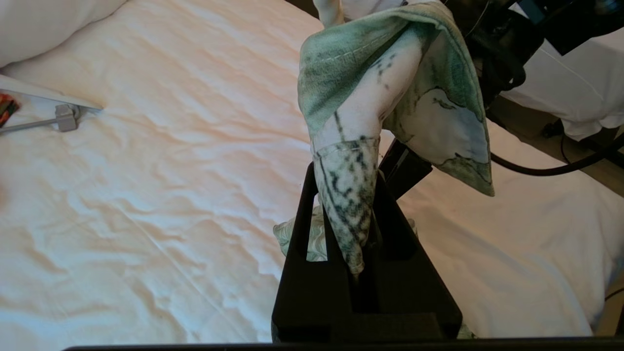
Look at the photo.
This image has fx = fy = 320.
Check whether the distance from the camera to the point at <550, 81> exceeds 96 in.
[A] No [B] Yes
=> [A]
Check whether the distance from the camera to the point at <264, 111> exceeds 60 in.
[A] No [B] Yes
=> [A]
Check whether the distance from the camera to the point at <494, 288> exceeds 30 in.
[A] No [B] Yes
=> [A]
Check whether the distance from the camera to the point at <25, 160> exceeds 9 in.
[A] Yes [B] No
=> [A]
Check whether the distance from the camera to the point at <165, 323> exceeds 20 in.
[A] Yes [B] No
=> [B]
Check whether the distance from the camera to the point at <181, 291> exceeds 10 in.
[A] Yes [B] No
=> [A]
